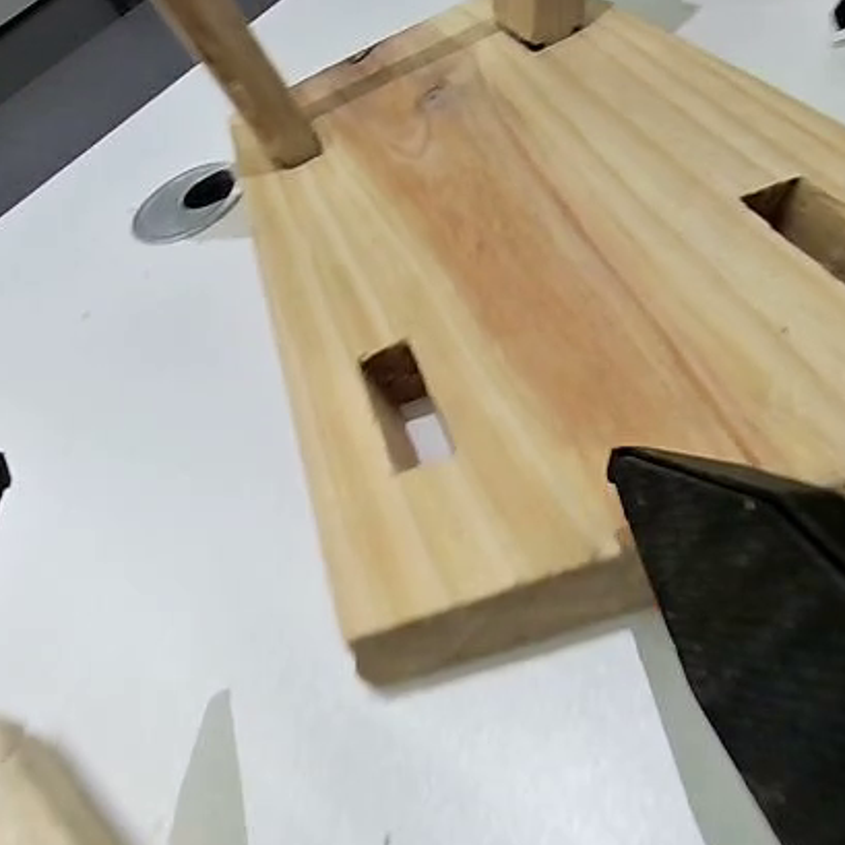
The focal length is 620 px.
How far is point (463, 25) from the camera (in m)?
0.272
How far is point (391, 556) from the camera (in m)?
0.128
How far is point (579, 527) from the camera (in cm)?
11.7
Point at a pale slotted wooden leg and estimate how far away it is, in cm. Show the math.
Position in the image: (269, 110)
Opposite edges: (202, 54), (246, 24)
Size in the image = √((246 − 202)² + (54 − 24)²) = 53 px
True size ≈ 1.8 cm
Depth = focal length × true size / size in the image = 620 × 1.8 / 53 = 21.1 cm
